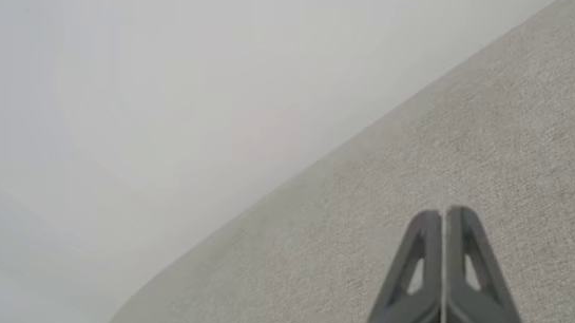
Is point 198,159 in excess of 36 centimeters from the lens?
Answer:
yes
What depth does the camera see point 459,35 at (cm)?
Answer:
58.1 centimeters
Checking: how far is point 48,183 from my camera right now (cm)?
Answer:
79.7 centimeters
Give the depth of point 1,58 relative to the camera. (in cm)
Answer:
71.2 centimeters
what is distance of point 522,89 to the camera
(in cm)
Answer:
31.2 centimeters
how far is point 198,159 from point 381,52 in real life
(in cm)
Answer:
28.3 centimeters
